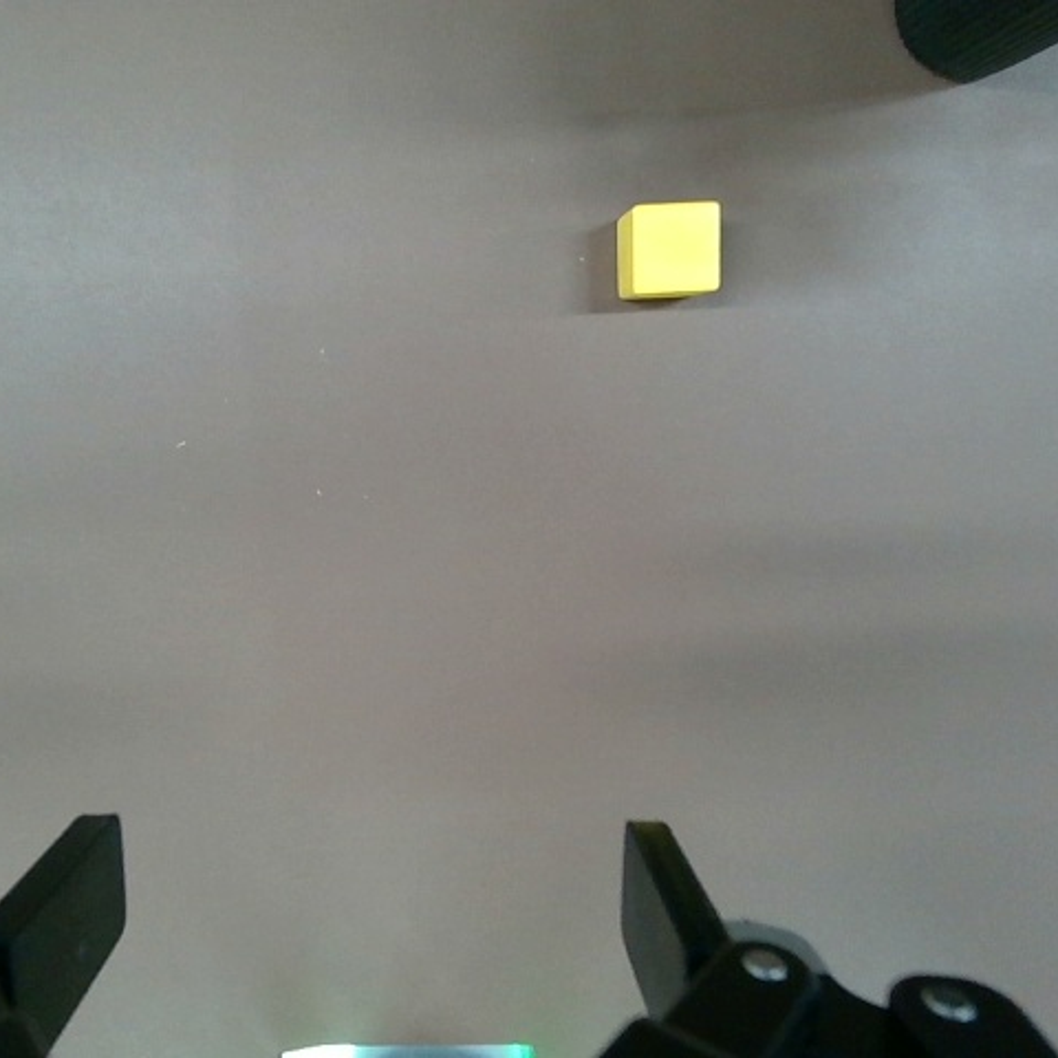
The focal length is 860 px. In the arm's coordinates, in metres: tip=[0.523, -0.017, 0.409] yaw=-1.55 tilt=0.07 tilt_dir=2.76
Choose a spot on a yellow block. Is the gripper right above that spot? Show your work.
Yellow block: at (668, 241)
Going straight down, the gripper lands at: (431, 512)
Error right in the picture ≈ 0.138 m
Error up in the picture ≈ 0.163 m
Picture right, in the arm's axes = (cos(yaw), sin(yaw)) = (cos(-1.55), sin(-1.55)) = (0.021, -1.000)
Picture up, in the arm's axes = (-sin(yaw), cos(yaw)) = (1.000, 0.021)
Move = error right × picture right + error up × picture up = 0.138 × (0.021, -1.000) + 0.163 × (1.000, 0.021) = (0.166, -0.135) m
New position = tip + move = (0.523, -0.017) + (0.166, -0.135) = (0.689, -0.152) m
Distance to move = √(0.166² + (-0.135)²) = 0.214 m
Lined up (within 0.02 m)? 0.214 ≥ 0.02, so no
